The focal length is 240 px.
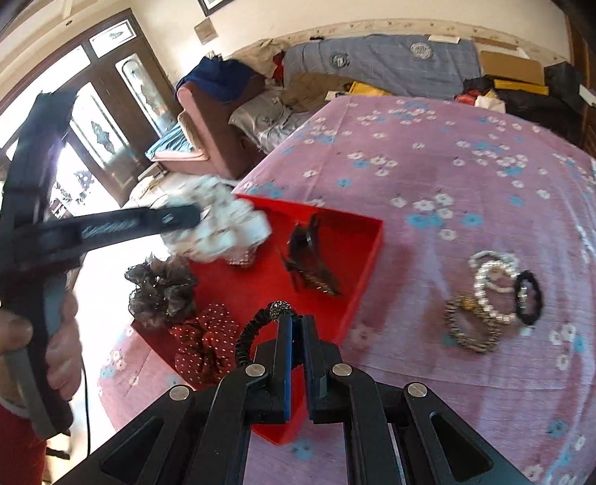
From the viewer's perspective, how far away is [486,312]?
0.180 m

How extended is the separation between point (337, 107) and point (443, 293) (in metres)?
0.520

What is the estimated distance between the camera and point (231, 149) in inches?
69.31

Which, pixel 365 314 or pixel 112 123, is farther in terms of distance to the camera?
pixel 112 123

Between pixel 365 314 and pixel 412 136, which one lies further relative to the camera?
pixel 412 136

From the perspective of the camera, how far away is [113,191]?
8.612 ft

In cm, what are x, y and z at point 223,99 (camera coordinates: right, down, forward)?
(-52.1, -102.9, 146.4)

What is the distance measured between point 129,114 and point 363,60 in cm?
301.5

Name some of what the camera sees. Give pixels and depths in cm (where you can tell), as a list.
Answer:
- beaded charm [253,329]: 13.2 cm
- red dotted scrunchie [204,341]: 21.5 cm
- black hair tie [528,297]
- purple floral cloth [435,162]: 33.6 cm
- leopard-print scrunchie [471,329]: 17.9 cm
- grey sheer scrunchie [157,289]: 24.2 cm

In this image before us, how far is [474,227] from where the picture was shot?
0.806 feet

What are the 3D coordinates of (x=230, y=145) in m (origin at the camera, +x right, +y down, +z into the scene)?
(-0.514, -0.753, 1.738)

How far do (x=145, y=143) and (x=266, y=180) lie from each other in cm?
344.3

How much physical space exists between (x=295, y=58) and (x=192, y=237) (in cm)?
196.4

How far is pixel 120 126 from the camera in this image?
237.4cm

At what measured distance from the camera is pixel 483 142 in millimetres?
341

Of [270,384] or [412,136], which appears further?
[412,136]

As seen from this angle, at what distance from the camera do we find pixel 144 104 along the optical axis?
2.538m

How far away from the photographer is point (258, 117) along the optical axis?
149.5 centimetres
